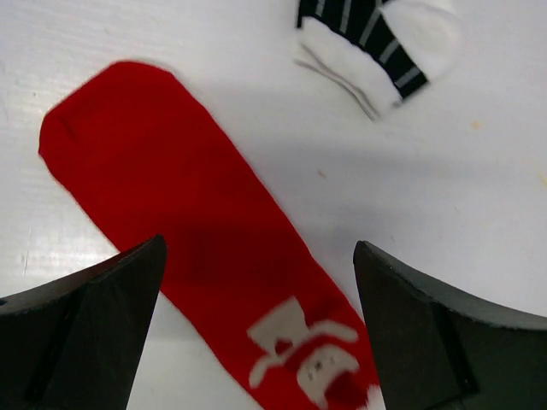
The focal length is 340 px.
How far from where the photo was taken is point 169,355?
0.202m

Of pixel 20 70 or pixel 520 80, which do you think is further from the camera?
pixel 520 80

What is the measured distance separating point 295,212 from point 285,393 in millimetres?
120

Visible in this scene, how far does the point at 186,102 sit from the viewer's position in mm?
178

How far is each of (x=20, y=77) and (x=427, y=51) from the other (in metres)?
0.219

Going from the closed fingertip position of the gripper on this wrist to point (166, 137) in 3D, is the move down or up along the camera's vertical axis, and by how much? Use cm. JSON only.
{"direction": "up", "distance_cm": 5.5}

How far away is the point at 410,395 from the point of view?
88 mm

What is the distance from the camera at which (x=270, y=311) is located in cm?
20.5

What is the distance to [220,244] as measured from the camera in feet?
0.630

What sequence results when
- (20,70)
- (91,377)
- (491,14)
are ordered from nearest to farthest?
(91,377) < (20,70) < (491,14)

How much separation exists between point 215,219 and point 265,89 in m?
0.079

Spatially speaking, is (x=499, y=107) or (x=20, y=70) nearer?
(x=20, y=70)

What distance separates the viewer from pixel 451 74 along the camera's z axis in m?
0.209

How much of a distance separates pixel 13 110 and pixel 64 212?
0.056 meters

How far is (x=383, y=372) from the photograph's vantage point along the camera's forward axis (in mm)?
109

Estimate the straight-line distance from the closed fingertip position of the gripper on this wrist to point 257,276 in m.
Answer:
0.056

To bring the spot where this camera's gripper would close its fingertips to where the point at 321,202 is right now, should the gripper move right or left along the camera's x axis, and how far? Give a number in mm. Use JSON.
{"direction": "right", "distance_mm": 36}

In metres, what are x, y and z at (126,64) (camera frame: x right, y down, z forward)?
(-0.075, -0.073, 0.170)

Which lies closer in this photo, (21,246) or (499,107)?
(21,246)

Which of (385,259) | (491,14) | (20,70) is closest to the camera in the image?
(385,259)

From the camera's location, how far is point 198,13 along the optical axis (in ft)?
0.573

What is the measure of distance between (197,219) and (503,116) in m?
0.210

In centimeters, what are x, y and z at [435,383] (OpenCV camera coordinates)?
(3.7, 4.0, 7.5)

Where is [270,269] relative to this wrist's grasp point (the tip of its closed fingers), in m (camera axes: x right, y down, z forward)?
(0.005, 0.020, 0.052)

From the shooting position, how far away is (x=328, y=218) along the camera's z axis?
0.208m

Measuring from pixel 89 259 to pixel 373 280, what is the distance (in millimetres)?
151

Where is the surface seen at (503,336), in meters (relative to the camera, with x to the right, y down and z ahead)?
(0.037, 0.021, 0.053)
